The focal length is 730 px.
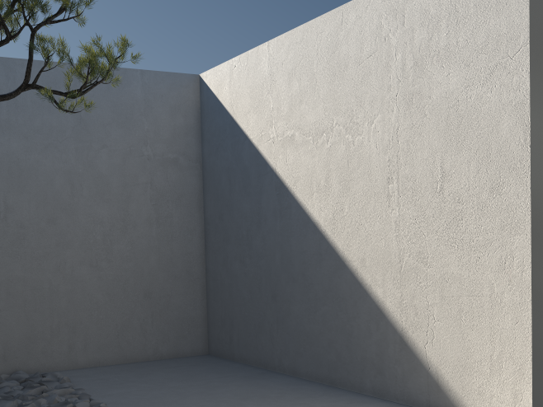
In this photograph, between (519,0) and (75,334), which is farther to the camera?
(75,334)

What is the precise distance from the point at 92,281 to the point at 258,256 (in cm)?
156

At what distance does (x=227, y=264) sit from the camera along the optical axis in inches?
268

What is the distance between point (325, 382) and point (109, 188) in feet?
8.89

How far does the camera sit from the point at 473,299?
4.31 metres

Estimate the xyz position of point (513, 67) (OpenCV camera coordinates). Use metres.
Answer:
(1.29, -0.72, 4.13)

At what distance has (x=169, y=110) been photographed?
7073 millimetres

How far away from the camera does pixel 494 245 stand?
13.8ft

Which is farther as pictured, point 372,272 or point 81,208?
point 81,208

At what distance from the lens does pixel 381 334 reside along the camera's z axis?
497 centimetres

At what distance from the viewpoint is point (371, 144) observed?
510 centimetres

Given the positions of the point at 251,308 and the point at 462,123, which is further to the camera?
the point at 251,308

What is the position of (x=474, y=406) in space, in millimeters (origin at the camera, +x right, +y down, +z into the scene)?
(1190, 1194, 4282)

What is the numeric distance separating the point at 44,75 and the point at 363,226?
10.5 ft

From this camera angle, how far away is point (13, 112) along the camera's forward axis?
6.28m

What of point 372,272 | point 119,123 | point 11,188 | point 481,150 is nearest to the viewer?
point 481,150

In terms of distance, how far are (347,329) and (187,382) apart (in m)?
1.37

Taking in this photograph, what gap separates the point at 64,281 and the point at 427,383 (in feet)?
11.1

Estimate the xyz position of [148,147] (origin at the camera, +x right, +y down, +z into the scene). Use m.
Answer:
(-1.16, -0.53, 6.93)

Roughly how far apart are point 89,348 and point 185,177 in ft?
6.17

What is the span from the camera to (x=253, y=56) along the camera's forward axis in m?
6.40

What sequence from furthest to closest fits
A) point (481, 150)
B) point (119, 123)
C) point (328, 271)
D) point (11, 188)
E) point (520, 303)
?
point (119, 123) → point (11, 188) → point (328, 271) → point (481, 150) → point (520, 303)

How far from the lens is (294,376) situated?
583cm
